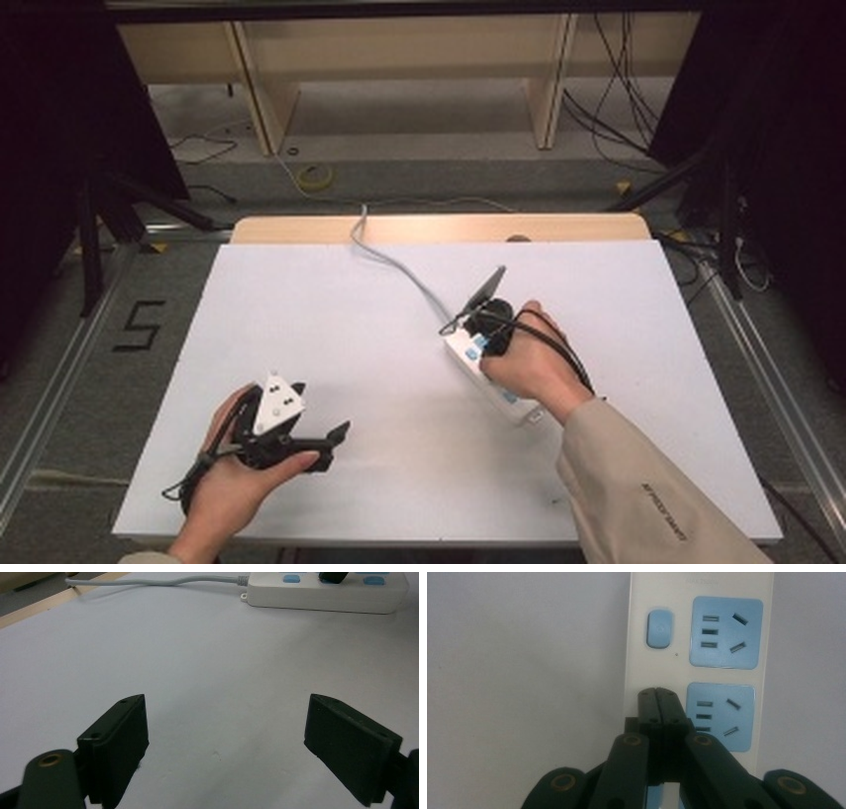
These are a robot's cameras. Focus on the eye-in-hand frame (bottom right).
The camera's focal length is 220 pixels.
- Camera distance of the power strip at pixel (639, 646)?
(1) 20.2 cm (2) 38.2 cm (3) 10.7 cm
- (3) 10.7 cm
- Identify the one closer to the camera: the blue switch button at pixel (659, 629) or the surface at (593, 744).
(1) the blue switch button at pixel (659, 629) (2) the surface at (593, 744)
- (1) the blue switch button at pixel (659, 629)
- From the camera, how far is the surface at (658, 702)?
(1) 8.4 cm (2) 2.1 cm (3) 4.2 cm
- (1) 8.4 cm
